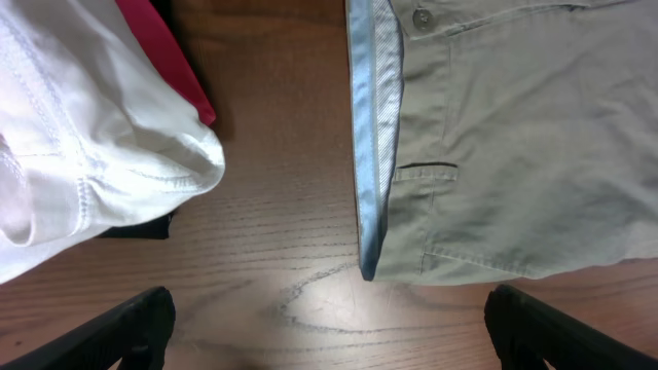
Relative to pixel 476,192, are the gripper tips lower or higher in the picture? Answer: Lower
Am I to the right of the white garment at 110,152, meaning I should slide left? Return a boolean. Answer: True
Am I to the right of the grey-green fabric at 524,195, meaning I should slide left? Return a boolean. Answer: False
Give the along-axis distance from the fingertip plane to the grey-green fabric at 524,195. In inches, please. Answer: About 7.4 inches
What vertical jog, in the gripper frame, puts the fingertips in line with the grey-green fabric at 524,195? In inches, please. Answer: Down by 2.6 inches
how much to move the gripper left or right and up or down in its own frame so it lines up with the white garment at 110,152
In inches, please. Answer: Left by 3.8 inches, up by 0.8 inches
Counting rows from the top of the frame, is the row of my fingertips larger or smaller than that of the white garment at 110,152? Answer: Larger
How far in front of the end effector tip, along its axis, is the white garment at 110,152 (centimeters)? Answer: About 6.7 centimeters
